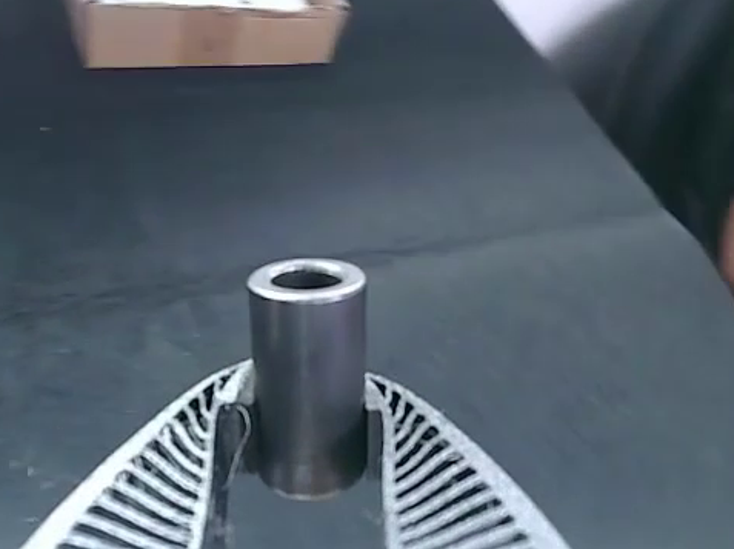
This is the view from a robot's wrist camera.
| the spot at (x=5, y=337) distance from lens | 13.5 in |
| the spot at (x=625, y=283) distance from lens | 19.8 in |
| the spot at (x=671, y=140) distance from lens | 33.6 in |
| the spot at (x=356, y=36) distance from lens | 23.4 in |
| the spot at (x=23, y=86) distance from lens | 17.6 in |
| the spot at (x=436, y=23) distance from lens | 25.3 in |
